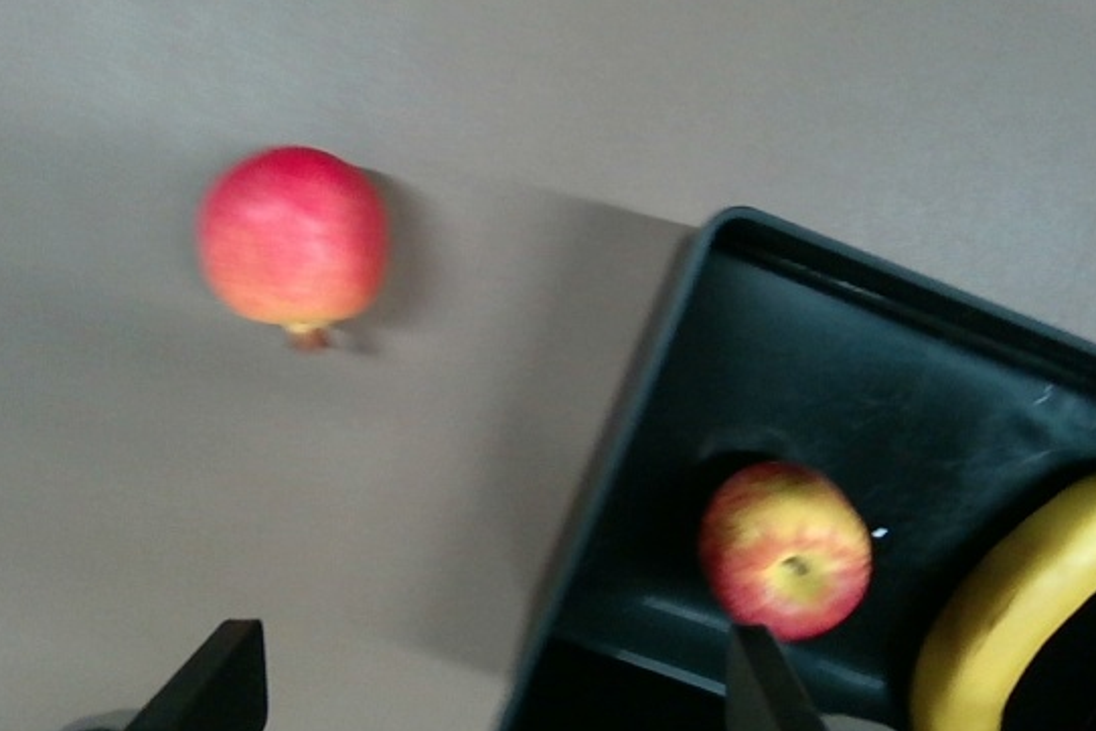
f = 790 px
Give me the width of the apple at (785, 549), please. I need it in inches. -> 2.7 in
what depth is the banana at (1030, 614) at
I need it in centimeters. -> 34.6 cm
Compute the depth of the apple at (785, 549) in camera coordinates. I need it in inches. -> 12.6 in
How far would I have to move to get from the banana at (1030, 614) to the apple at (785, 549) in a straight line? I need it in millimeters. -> 125 mm
